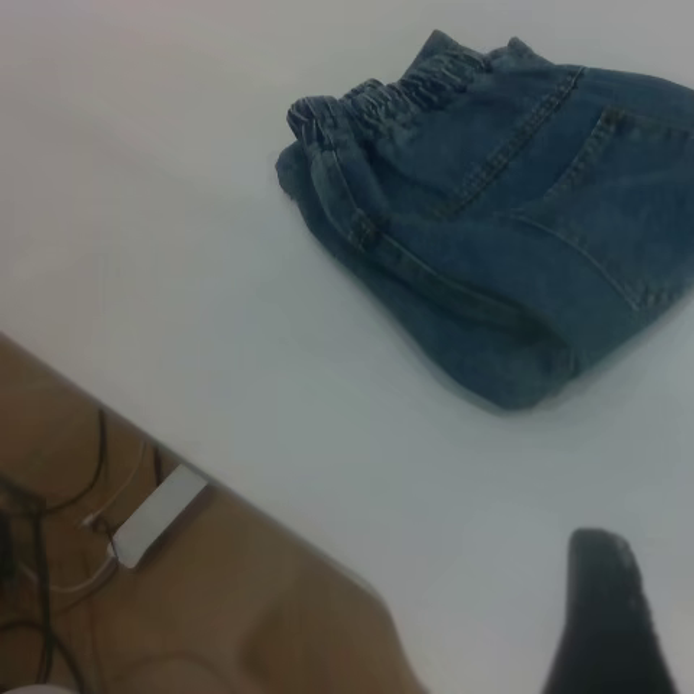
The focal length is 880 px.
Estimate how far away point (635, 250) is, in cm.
48.9
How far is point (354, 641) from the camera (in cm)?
44.3
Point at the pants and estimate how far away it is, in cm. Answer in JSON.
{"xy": [550, 219], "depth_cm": 49.8}
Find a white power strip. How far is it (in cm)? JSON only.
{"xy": [158, 516], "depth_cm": 149.5}
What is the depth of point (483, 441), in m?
0.493
